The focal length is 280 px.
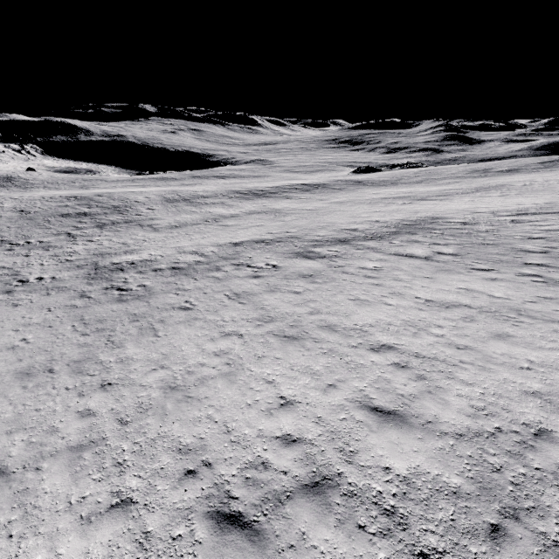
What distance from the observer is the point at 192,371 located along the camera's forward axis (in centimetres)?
911

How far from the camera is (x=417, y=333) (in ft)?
32.9

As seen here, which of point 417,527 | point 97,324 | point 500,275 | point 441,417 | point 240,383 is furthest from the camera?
point 500,275

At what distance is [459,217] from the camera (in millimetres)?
24562

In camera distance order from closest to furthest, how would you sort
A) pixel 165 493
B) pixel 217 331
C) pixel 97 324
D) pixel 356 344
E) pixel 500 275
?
1. pixel 165 493
2. pixel 356 344
3. pixel 217 331
4. pixel 97 324
5. pixel 500 275

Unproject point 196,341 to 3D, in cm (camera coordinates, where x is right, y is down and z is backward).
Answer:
(-318, 235, -1067)

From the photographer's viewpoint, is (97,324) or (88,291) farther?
(88,291)

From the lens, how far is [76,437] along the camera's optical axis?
723 cm

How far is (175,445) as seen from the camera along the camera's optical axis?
22.2ft

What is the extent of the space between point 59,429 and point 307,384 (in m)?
6.84

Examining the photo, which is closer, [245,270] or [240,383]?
[240,383]

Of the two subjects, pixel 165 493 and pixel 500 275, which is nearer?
pixel 165 493

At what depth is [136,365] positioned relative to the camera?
9.68 metres

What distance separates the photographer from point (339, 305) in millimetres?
12242

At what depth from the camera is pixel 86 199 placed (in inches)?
1679

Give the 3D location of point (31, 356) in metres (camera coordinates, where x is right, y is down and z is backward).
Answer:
(-9.59, 2.99, -10.82)

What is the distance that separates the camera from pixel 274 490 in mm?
5629

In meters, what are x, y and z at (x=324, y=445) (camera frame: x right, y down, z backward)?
(1.03, 3.81, -6.41)

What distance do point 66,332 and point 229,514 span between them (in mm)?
11091

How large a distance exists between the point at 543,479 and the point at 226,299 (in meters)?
11.7

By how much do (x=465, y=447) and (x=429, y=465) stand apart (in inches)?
39.5

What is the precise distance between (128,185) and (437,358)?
79.0 m

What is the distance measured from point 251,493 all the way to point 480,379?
6.79 meters
